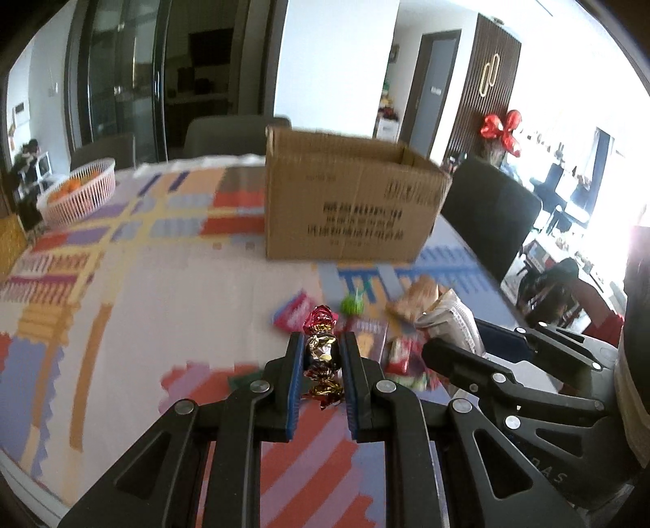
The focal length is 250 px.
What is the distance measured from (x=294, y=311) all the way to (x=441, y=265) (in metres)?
0.269

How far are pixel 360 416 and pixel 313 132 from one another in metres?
0.382

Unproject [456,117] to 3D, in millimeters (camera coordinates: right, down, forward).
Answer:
(1345, -1583, 1858)

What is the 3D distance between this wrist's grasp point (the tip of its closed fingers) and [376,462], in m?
0.143

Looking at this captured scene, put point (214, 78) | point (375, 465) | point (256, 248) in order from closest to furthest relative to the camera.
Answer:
point (375, 465) < point (256, 248) < point (214, 78)

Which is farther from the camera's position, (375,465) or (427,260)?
(427,260)

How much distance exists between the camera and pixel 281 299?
29.2cm

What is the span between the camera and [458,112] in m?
1.817

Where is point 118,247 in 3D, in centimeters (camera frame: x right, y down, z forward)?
(-34.1, -4.8, 31.5)

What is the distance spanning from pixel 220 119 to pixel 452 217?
87.5 centimetres

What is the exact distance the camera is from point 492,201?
25.82 inches

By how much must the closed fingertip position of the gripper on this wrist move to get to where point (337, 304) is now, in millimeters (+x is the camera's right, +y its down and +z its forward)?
(19, 0, 169)

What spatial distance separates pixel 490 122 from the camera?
1.728 metres

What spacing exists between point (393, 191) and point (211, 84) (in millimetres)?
3550

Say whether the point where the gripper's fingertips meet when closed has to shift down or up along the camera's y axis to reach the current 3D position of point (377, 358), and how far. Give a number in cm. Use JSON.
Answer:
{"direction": "down", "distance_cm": 4.5}

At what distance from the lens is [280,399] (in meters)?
0.074

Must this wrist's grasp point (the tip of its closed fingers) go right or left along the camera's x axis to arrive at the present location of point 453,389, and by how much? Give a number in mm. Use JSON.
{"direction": "right", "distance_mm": 67}

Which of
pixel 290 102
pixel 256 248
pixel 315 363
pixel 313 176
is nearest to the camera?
pixel 315 363

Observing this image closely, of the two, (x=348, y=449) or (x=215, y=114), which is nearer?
(x=348, y=449)

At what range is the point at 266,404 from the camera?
7.3cm

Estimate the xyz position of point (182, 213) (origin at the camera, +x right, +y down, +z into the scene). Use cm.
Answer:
(-25.8, -11.7, 40.1)

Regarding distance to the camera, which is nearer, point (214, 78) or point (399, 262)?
point (399, 262)

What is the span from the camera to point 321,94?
111.9cm

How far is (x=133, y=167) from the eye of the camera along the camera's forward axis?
0.592 meters

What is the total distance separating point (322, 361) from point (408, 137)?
3848 mm

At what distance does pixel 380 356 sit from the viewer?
23.2 centimetres

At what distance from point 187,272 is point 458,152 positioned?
2.777 metres
